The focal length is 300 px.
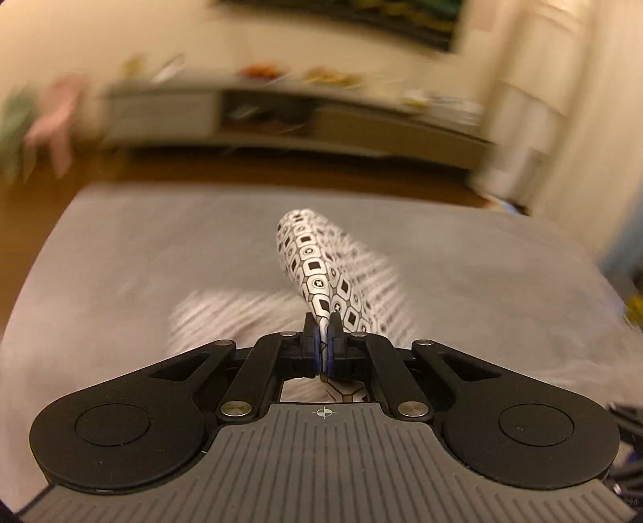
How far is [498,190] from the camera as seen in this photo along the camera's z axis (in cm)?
184.3

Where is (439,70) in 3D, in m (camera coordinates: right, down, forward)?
(0.729, -1.218, 1.622)

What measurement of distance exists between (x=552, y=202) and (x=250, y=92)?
2.116 meters

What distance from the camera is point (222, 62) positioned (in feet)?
4.504

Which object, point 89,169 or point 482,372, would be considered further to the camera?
point 89,169

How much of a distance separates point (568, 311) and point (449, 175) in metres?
1.728

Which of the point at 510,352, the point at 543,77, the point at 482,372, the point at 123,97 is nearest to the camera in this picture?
the point at 482,372

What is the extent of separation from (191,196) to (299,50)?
4.783 ft

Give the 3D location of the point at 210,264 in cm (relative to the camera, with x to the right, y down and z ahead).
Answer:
(-14.1, 1.2, 33.8)

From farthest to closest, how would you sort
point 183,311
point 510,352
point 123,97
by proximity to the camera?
point 123,97 → point 510,352 → point 183,311

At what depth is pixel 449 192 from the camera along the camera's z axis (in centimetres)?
185.2

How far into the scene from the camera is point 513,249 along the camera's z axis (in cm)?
53.5

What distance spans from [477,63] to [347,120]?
1162 millimetres

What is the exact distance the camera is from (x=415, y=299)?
37.0 cm

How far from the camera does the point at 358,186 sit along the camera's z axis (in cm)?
160.5

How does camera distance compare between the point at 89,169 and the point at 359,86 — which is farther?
the point at 359,86

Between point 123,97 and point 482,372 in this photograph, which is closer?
point 482,372

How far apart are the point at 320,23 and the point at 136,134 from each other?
45.75 inches

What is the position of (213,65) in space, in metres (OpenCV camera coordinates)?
(-0.653, -1.070, 1.372)

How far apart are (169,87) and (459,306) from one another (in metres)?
1.464

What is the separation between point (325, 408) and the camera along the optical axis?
0.204ft

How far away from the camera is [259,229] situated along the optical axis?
0.407 metres

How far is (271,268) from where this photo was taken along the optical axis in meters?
0.356
